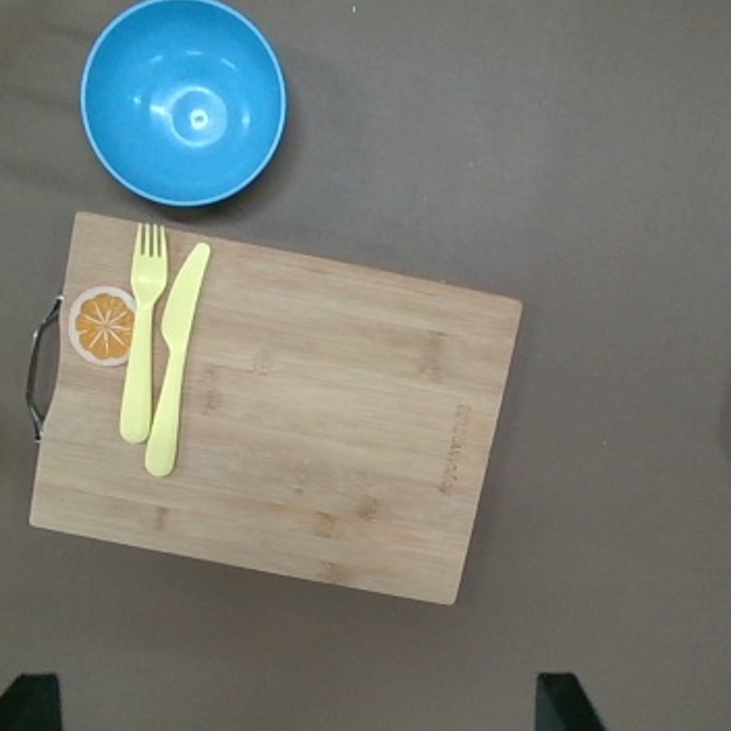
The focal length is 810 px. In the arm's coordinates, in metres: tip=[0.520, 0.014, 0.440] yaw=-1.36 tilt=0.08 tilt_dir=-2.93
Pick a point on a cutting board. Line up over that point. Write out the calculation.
Cutting board: at (341, 387)
Spot straight below the gripper: (337, 374)
Error right in the image ≈ 0.003 m
Error up in the image ≈ -0.010 m
Image right, in the arm's axes = (cos(yaw), sin(yaw)) = (cos(-1.36), sin(-1.36)) = (0.209, -0.978)
Image up, in the arm's axes = (-sin(yaw), cos(yaw)) = (0.978, 0.209)
Move = error right × image right + error up × image up = 0.003 × (0.209, -0.978) + (-0.010) × (0.978, 0.209) = (-0.009, -0.005) m
New position = tip + move = (0.520, 0.014) + (-0.009, -0.005) = (0.511, 0.009) m
Distance to move = √((-0.009)² + (-0.005)²) = 0.010 m
Lined up to begin with (within 0.02 m)? 0.010 < 0.02, so yes
